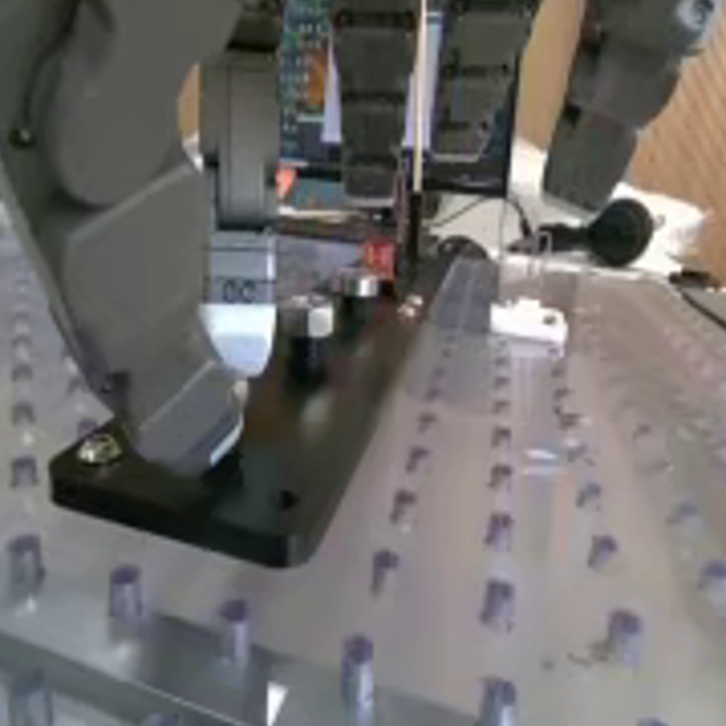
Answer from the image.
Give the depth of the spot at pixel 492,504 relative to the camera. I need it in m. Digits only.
0.150
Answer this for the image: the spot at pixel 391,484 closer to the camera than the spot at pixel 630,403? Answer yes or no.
yes
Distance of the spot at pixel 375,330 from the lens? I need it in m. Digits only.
0.256
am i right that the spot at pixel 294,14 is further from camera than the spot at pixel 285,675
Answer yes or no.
yes
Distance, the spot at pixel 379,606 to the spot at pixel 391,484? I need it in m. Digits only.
0.043
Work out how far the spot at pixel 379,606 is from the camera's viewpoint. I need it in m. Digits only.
0.113
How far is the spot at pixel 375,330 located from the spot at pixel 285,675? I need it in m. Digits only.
0.169
